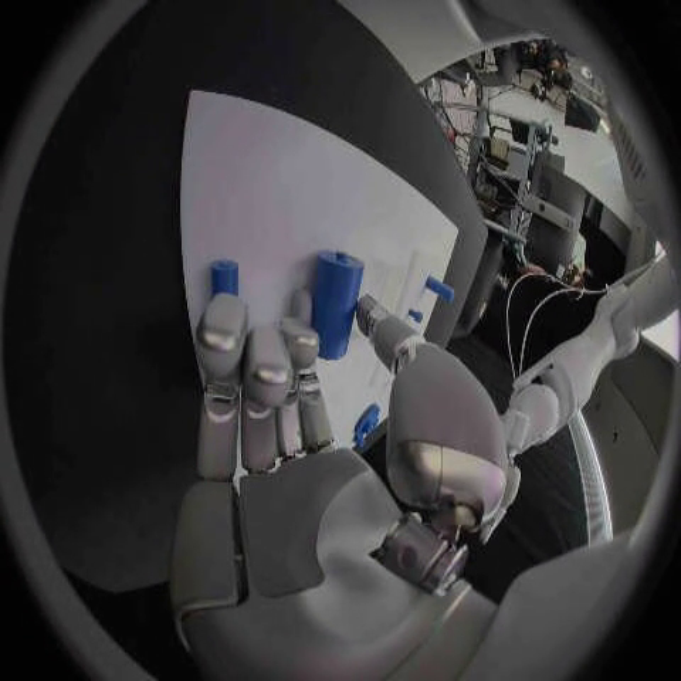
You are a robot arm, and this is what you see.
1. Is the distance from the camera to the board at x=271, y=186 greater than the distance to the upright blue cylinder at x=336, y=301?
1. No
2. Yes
1
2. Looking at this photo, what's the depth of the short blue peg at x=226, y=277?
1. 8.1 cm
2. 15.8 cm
1
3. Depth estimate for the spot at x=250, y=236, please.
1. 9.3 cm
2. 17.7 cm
1
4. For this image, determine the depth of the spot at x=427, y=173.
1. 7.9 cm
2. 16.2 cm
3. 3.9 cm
2
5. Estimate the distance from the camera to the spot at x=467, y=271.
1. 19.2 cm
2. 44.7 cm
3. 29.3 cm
2
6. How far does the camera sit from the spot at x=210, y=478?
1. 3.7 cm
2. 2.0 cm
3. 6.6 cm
3
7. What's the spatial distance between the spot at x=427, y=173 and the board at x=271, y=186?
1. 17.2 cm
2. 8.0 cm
1
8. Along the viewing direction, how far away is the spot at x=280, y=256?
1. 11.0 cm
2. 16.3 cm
1
